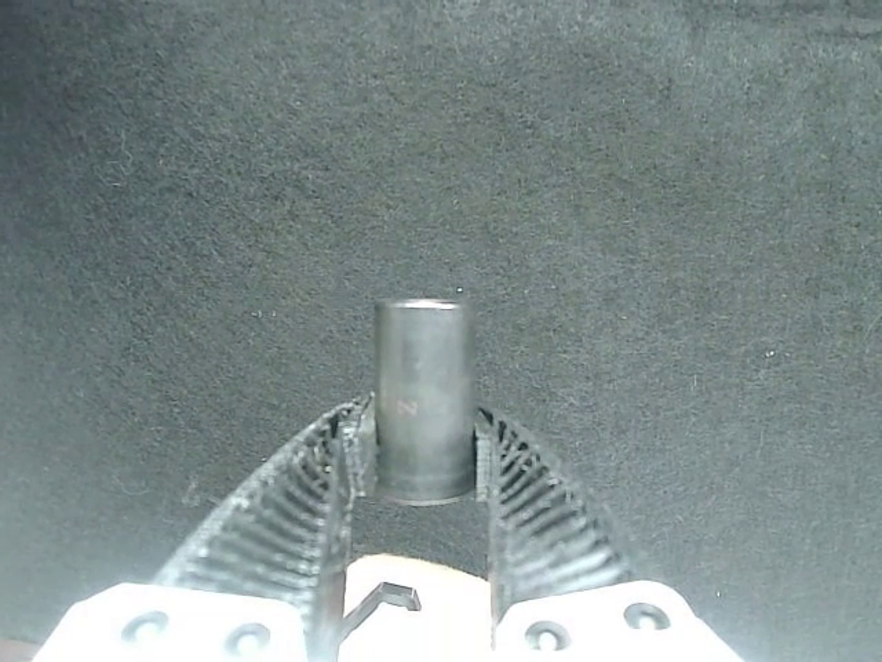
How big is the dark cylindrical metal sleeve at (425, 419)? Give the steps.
Actual span ≈ 3.8 cm
Endpoints: (424, 299), (426, 503)
Span in pixels = √((426 - 424)² + (503 - 299)²) = 204 px
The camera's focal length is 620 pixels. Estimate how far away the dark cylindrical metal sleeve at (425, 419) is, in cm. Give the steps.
Depth = focal length × actual span / span in pixels = 620 × 3.8 / 204 = 11.5 cm
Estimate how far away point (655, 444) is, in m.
0.217
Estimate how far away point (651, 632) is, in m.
0.075
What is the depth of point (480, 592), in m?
0.224
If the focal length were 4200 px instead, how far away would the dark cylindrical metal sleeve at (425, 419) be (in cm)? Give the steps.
Depth = focal length × actual span / span in pixels = 4200 × 3.8 / 204 = 78.2 cm
